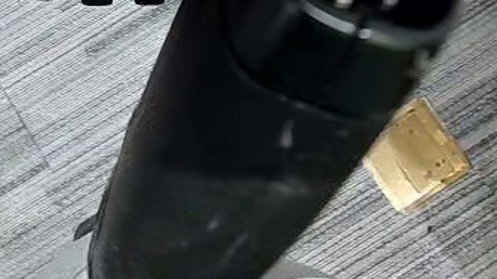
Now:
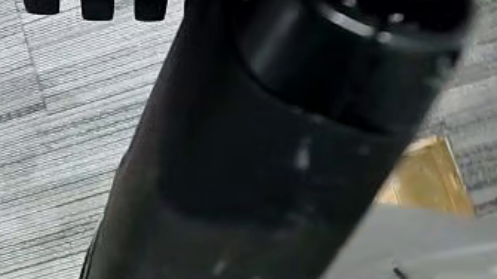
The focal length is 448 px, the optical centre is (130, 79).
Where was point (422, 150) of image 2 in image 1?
[410, 115]
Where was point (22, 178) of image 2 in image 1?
[43, 243]
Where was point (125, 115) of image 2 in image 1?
hidden
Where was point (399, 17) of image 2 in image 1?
on the gripper
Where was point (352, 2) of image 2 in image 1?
on the gripper
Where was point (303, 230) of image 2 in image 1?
on the gripper
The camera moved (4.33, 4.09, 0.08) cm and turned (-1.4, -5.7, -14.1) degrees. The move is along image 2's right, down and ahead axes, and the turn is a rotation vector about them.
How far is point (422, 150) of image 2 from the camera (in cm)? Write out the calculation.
In image 1: (410, 115)
Lens distortion: small
Corrected for the turn = (410, 115) rotated by (1.4, 5.7, 14.1) degrees = (457, 183)
Parallax in x = 457 - 422 = 35 px
Pixels from centre = 457 - 130 = 327 px
Depth = (focal length · move right - pixels from centre · move ahead) / parallax = (448 · 4.33 - 327 · 0.08) / 35 = (1939.84 - 26.16) / 35 = 1913.68 / 35 = 54.7 cm
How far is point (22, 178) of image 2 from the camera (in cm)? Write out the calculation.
In image 1: (43, 243)
Lens distortion: small
Corrected for the turn = (43, 243) rotated by (1.4, 5.7, 14.1) degrees = (54, 208)
Parallax in x = 54 - 22 = 32 px
Pixels from centre = 54 - 130 = -76 px
Depth = (focal length · move right - pixels from centre · move ahead) / parallax = (448 · 4.33 - (-76) · 0.08) / 32 = (1939.84 - (-6.08)) / 32 = 1945.92 / 32 = 60.8 cm
